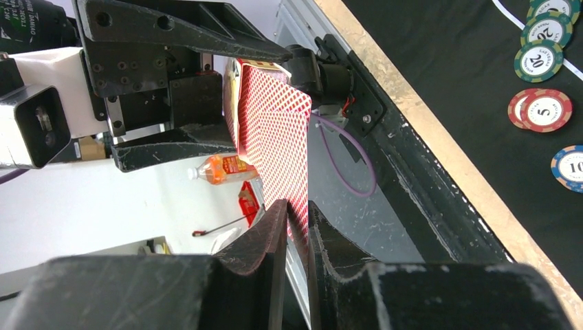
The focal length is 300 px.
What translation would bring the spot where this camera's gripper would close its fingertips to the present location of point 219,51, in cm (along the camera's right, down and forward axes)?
(-4.8, -10.3, 4.5)

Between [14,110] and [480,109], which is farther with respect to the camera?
[480,109]

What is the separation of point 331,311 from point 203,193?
2.834 m

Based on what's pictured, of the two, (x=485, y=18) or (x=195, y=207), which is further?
(x=195, y=207)

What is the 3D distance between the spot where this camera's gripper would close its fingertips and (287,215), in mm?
17

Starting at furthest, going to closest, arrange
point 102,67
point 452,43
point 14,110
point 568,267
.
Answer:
1. point 452,43
2. point 568,267
3. point 102,67
4. point 14,110

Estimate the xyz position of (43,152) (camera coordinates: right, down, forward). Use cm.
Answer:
(-15.5, -1.0, 18.0)

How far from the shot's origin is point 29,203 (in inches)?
84.37

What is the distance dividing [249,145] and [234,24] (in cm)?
9.7

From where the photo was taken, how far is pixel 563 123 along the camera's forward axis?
0.269m

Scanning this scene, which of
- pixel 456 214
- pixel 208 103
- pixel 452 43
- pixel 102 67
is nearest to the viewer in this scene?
pixel 102 67

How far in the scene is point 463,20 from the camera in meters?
0.345

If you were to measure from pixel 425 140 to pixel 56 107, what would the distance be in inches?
15.79

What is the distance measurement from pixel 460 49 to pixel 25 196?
2848 millimetres

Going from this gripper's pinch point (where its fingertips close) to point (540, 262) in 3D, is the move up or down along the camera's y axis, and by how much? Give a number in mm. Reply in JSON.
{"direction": "down", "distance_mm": 74}

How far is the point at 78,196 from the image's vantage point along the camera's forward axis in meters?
2.296

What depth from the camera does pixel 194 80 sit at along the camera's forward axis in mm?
237

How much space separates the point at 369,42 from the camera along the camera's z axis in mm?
474

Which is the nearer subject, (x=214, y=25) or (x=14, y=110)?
(x=14, y=110)

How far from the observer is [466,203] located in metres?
0.373

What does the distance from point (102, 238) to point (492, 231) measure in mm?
2561

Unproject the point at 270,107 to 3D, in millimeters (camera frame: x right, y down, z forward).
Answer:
(-14, -33, 160)

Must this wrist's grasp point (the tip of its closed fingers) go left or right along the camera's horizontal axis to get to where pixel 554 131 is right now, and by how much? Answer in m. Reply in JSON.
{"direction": "right", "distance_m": 0.253}

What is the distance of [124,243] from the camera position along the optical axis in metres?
2.265

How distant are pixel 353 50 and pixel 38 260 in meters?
2.514

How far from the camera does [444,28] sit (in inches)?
14.42

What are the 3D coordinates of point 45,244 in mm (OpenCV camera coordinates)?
(-1753, 526, 2058)
